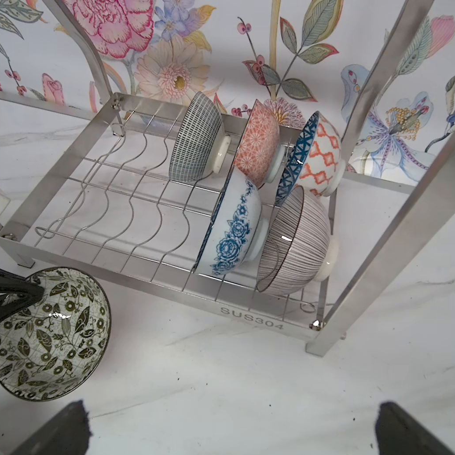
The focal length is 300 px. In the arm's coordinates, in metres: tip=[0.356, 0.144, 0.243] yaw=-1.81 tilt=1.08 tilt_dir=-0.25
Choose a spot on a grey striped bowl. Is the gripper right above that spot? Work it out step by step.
Grey striped bowl: at (294, 251)
Going straight down, the gripper lands at: (223, 452)
Error right in the picture: about 0.063 m
Error up in the picture: about 0.136 m
Picture right, in the arm's axes = (cos(yaw), sin(yaw)) = (cos(-1.81), sin(-1.81)) = (-0.237, -0.972)
Picture up, in the arm's axes = (-sin(yaw), cos(yaw)) = (0.972, -0.237)
Move = error right * picture right + error up * picture up = 0.063 * (-0.237, -0.972) + 0.136 * (0.972, -0.237) = (0.117, -0.093) m
New position = tip + move = (0.356, 0.144) + (0.117, -0.093) = (0.473, 0.051) m
Distance to move = sqrt(0.117^2 + (-0.093)^2) = 0.149 m
Lined up (within 0.02 m)? 0.149 >= 0.02, so no
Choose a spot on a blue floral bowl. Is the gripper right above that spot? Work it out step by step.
Blue floral bowl: at (236, 235)
Going straight down, the gripper lands at: (223, 452)
Error right in the picture: about 0.011 m
Error up in the picture: about 0.156 m
Picture right, in the arm's axes = (cos(yaw), sin(yaw)) = (cos(-1.81), sin(-1.81)) = (-0.237, -0.972)
Picture up, in the arm's axes = (-sin(yaw), cos(yaw)) = (0.972, -0.237)
Move = error right * picture right + error up * picture up = 0.011 * (-0.237, -0.972) + 0.156 * (0.972, -0.237) = (0.149, -0.048) m
New position = tip + move = (0.356, 0.144) + (0.149, -0.048) = (0.505, 0.096) m
Distance to move = sqrt(0.149^2 + (-0.048)^2) = 0.157 m
Lined up (within 0.02 m)? 0.157 >= 0.02, so no
